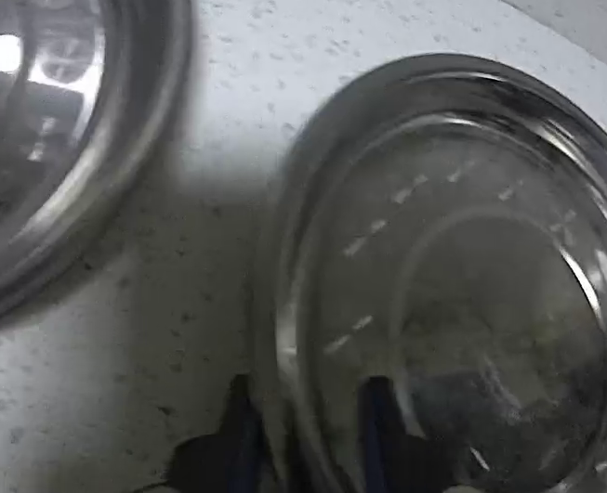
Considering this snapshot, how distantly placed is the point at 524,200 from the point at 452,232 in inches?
1.33

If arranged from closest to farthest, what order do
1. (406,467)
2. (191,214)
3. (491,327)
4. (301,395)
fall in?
(406,467), (301,395), (191,214), (491,327)

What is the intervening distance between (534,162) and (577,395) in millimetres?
78

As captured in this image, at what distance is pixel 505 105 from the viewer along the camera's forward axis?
0.17 m

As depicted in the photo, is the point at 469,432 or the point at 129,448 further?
the point at 469,432

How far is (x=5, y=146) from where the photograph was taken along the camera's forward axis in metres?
0.12

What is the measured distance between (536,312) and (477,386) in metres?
0.03

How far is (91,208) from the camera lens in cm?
12.4

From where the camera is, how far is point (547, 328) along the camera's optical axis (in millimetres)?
166

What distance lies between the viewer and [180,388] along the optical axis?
12.5cm

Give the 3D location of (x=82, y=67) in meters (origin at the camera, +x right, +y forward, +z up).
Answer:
(-0.058, 0.135, 0.046)

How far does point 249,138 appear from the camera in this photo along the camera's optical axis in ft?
0.49

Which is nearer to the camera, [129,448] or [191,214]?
[129,448]

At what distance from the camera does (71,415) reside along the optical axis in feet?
0.37

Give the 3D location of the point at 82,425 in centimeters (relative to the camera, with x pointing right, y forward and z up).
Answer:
(-4.8, 11.3, -3.9)

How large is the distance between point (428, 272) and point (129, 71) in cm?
9.7

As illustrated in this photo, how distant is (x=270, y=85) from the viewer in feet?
0.52

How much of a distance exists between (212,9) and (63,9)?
4.4cm

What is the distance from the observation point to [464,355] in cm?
15.2

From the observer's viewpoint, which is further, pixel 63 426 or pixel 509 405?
pixel 509 405

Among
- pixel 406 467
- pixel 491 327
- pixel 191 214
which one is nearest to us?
pixel 406 467

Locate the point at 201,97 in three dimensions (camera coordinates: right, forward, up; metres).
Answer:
(-0.027, 0.148, 0.040)

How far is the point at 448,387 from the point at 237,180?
3.09 inches
